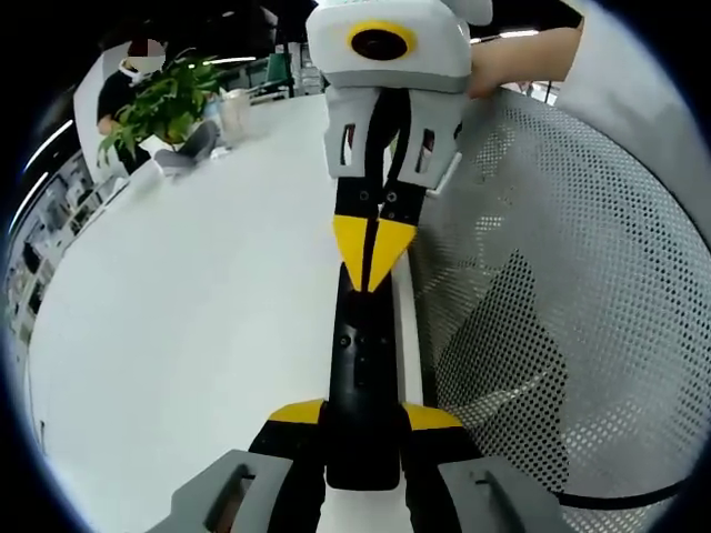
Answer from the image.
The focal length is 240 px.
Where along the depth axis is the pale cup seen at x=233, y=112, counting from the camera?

About 359 mm from the camera.

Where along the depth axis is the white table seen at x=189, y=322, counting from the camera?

About 153 mm from the camera.

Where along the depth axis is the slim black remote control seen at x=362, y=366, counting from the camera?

About 127 mm from the camera.

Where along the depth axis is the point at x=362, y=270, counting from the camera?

About 137 mm from the camera.

